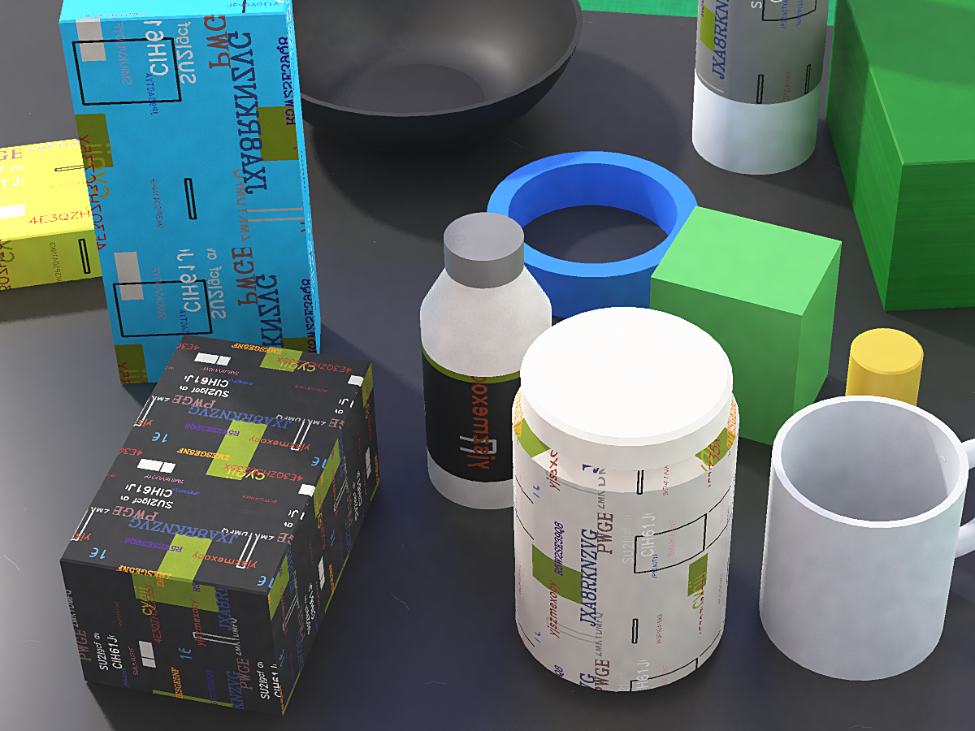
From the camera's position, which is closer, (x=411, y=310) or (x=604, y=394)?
(x=604, y=394)

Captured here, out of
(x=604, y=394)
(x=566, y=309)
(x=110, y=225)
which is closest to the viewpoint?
(x=604, y=394)

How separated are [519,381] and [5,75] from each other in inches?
16.48

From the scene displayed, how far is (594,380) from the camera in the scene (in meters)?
0.74

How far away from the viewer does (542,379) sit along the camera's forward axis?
2.423 ft

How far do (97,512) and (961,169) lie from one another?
0.39 m

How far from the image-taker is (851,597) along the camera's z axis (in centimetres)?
77.1

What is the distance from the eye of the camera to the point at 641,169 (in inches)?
39.56

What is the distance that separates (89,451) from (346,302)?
139mm

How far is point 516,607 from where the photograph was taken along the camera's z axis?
810 millimetres

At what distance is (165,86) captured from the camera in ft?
2.75

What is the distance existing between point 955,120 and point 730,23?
0.12m

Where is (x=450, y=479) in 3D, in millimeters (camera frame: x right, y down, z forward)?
(-15, 45, 867)

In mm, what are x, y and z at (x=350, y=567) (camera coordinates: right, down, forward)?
(-53, 78, 848)

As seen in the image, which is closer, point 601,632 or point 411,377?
point 601,632

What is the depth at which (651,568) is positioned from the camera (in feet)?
2.46

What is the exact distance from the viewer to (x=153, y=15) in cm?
81.9

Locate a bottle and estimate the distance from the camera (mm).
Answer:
(478, 357), 820 mm
